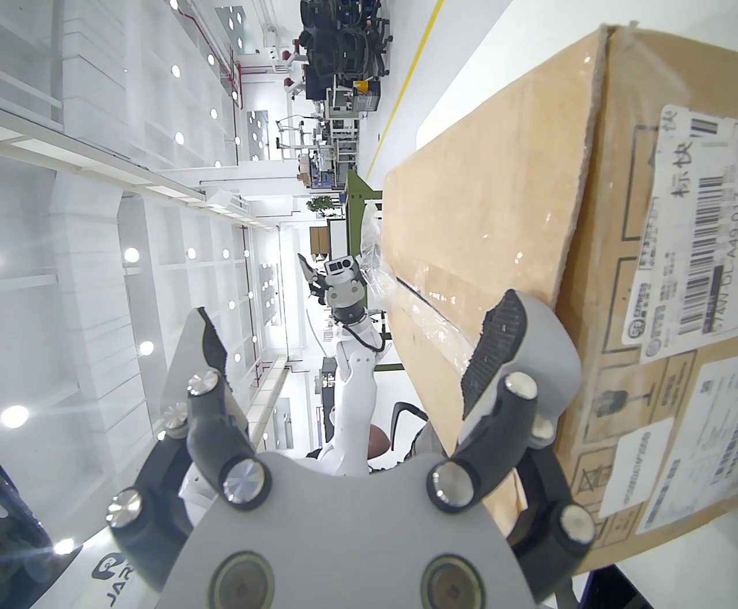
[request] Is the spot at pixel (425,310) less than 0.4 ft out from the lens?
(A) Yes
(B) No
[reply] (B) No
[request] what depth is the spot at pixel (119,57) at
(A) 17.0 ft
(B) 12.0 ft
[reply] (B) 12.0 ft
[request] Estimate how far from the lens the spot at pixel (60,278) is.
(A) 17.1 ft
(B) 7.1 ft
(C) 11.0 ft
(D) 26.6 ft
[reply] (C) 11.0 ft
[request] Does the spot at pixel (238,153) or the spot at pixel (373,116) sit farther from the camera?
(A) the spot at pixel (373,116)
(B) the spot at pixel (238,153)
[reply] (B) the spot at pixel (238,153)
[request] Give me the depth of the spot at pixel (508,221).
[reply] 0.3 ft.
